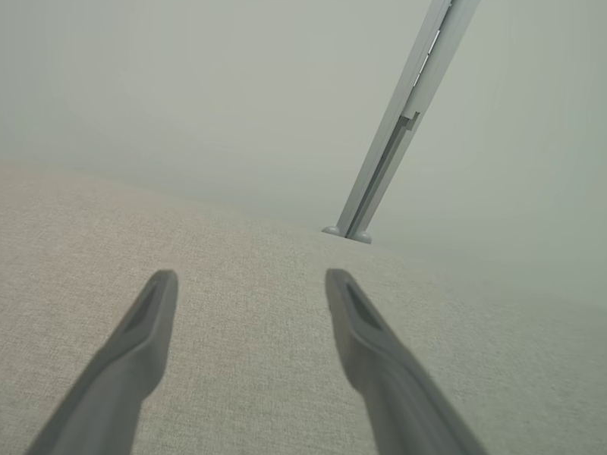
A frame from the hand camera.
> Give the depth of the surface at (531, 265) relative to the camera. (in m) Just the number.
0.884
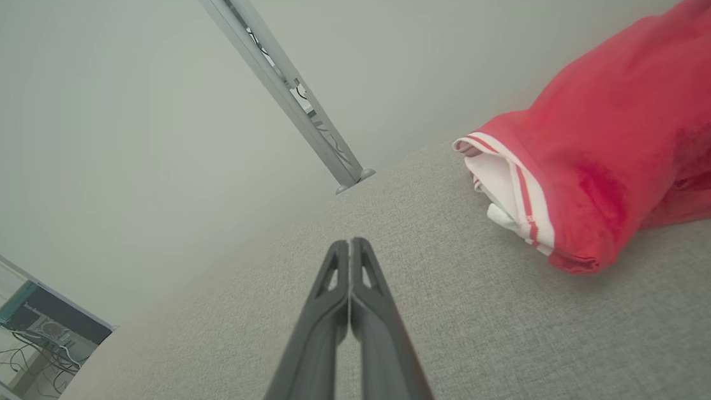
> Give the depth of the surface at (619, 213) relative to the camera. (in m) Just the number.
0.151
